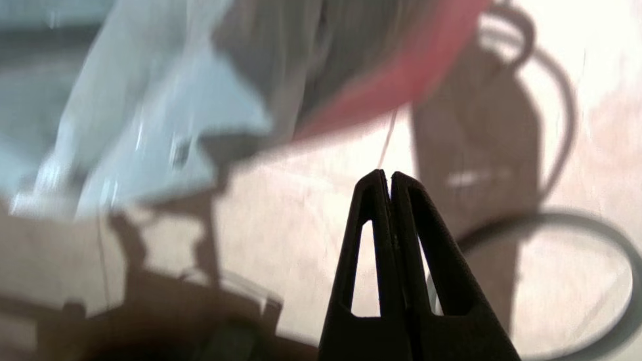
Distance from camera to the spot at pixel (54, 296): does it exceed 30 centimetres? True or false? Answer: True
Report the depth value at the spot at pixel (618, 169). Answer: 36.5 centimetres
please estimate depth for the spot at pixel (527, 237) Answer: 41.4 centimetres
